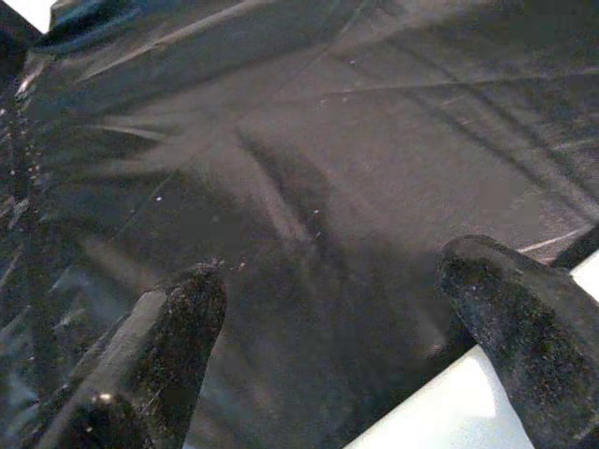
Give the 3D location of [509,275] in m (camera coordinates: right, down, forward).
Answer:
(0.042, 0.010, 0.076)

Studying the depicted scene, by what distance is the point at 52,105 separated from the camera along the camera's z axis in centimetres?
34.7

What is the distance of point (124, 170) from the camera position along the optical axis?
0.254m

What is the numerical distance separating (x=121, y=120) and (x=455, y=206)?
0.816 feet

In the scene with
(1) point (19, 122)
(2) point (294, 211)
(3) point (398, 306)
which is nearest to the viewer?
(3) point (398, 306)

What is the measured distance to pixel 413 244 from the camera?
144 mm

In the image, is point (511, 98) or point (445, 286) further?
point (511, 98)

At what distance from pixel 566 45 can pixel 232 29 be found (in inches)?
7.85

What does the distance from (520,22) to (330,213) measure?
118mm

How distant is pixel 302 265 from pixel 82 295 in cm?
14.6

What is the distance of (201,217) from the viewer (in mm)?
203

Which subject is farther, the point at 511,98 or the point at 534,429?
the point at 511,98

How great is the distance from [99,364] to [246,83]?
0.202 metres

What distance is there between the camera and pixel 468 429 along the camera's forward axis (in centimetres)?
9.7

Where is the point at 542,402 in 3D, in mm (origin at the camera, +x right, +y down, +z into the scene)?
(44, 32, 68)

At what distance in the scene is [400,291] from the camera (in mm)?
139

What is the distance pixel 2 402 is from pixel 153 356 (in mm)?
227

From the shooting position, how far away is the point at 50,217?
274 mm

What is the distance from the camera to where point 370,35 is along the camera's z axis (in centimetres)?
20.2

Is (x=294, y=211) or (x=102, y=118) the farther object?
(x=102, y=118)

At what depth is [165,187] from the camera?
22.7cm

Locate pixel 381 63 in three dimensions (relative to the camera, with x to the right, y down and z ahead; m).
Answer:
(0.040, -0.082, 0.191)

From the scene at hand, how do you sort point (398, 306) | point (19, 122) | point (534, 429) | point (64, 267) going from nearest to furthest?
point (534, 429), point (398, 306), point (64, 267), point (19, 122)
